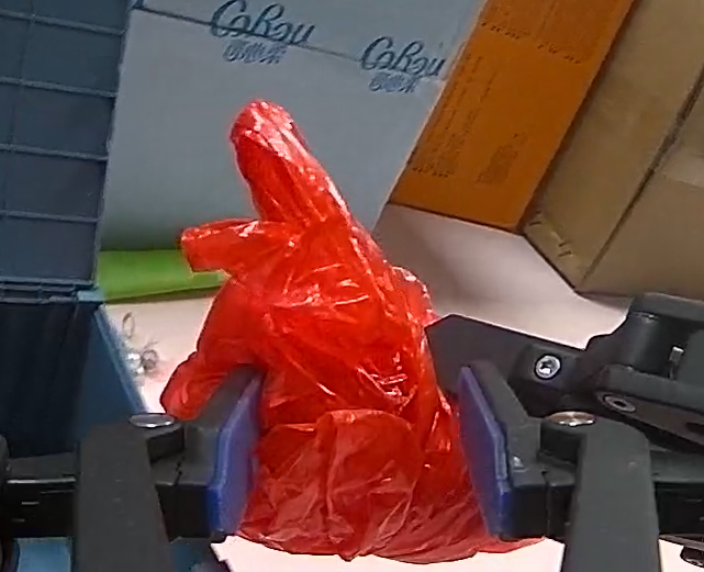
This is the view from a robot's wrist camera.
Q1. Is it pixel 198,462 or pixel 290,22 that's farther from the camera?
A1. Pixel 290,22, it's more distant.

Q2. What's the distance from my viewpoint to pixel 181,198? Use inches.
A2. Close to 16.7 inches.

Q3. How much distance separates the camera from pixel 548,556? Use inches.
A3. It's about 14.8 inches away.

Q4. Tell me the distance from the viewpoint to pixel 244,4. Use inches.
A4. I'd say 14.6 inches.

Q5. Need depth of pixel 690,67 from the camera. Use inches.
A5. Somewhere near 22.0 inches.

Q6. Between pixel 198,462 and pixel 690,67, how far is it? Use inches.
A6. Around 22.0 inches, point to point.

